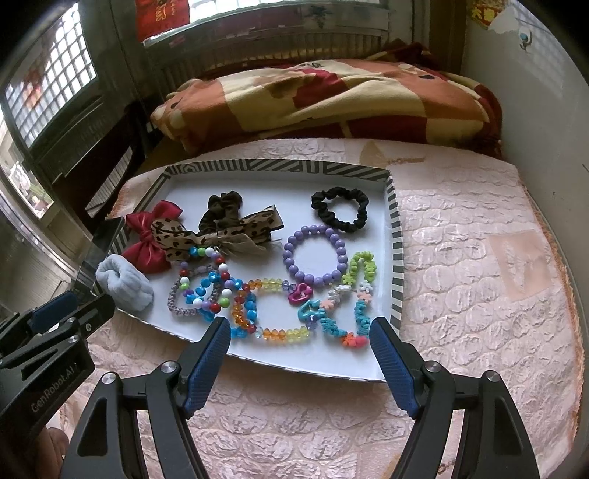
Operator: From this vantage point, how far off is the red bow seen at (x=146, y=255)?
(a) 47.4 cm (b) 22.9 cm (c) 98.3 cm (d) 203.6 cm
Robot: b
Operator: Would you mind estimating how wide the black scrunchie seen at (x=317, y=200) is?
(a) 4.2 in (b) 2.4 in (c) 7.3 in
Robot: b
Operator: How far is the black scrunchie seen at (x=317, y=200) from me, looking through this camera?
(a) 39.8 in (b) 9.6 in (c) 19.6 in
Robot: b
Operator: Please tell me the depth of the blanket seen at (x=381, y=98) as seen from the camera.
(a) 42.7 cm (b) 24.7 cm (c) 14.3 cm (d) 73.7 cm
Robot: b
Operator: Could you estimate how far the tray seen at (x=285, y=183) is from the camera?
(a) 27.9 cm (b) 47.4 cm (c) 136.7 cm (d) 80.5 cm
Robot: a
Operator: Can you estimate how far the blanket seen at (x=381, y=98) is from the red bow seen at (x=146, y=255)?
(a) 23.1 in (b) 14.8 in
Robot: b
